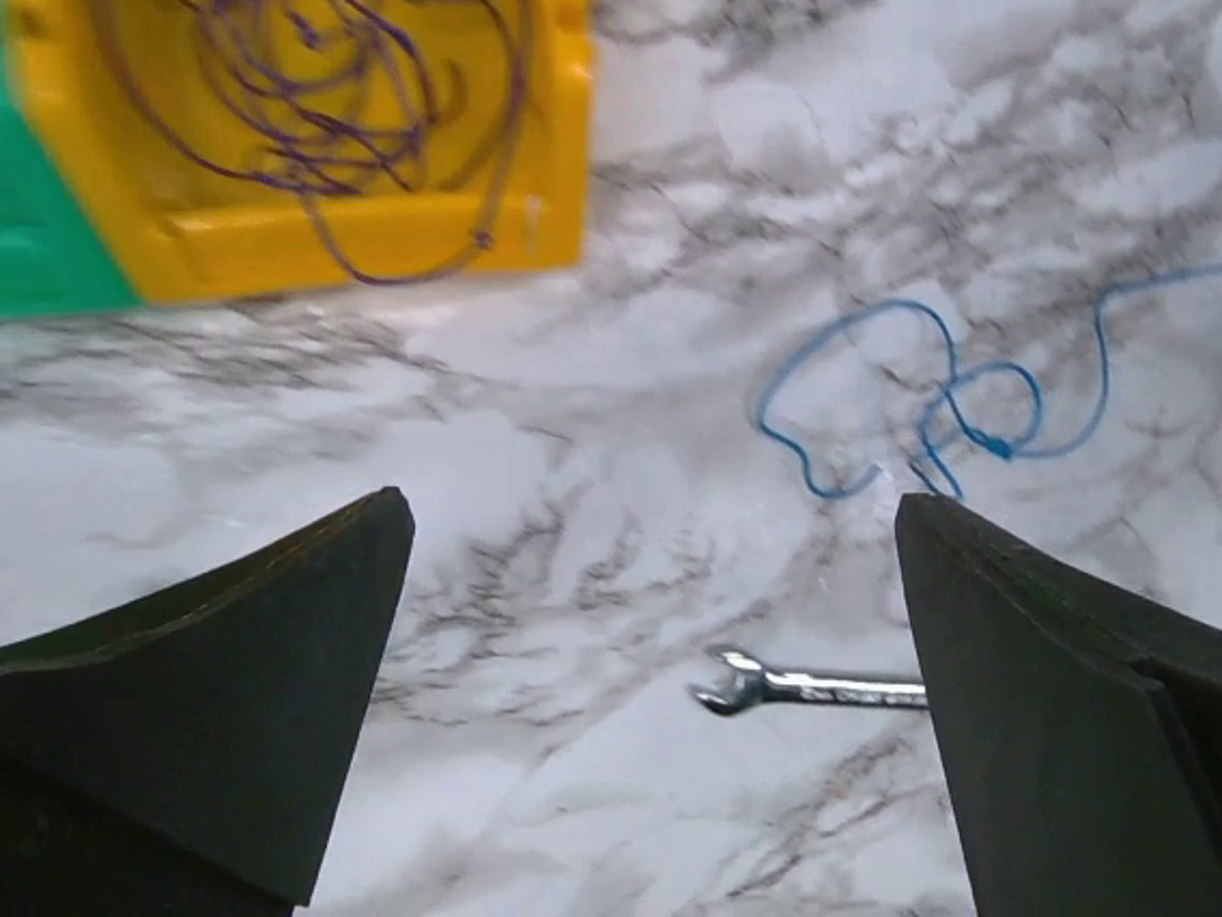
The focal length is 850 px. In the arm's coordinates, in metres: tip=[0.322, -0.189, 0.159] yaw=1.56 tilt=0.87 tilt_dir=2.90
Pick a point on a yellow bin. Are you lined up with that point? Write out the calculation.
Yellow bin: pixel (194, 233)
Spot straight below the gripper: (569, 450)
Gap right in the image ~ -0.101 m
Gap up in the image ~ 0.062 m
Image right, in the arm's axes = (cos(yaw), sin(yaw)) = (cos(1.56), sin(1.56)) = (0.011, 1.000)
Image up, in the arm's axes = (-sin(yaw), cos(yaw)) = (-1.000, 0.011)
Move = gap right * image right + gap up * image up = -0.101 * (0.011, 1.000) + 0.062 * (-1.000, 0.011) = (-0.063, -0.100) m
Goal = tip + move = (0.322, -0.189) + (-0.063, -0.100) = (0.259, -0.289) m
Distance to move = sqrt((-0.063)**2 + (-0.100)**2) = 0.118 m
Lined up (within 0.02 m)? 0.118 >= 0.02, so no
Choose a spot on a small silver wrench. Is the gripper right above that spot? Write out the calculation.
Small silver wrench: pixel (754, 685)
Spot straight below the gripper: (569, 450)
Gap right in the image ~ 0.066 m
Gap up in the image ~ -0.087 m
Image right, in the arm's axes = (cos(yaw), sin(yaw)) = (cos(1.56), sin(1.56)) = (0.011, 1.000)
Image up, in the arm's axes = (-sin(yaw), cos(yaw)) = (-1.000, 0.011)
Move = gap right * image right + gap up * image up = 0.066 * (0.011, 1.000) + (-0.087) * (-1.000, 0.011) = (0.088, 0.065) m
Goal = tip + move = (0.322, -0.189) + (0.088, 0.065) = (0.410, -0.124) m
Distance to move = sqrt(0.088**2 + 0.065**2) = 0.109 m
Lined up (within 0.02 m)? 0.109 >= 0.02, so no
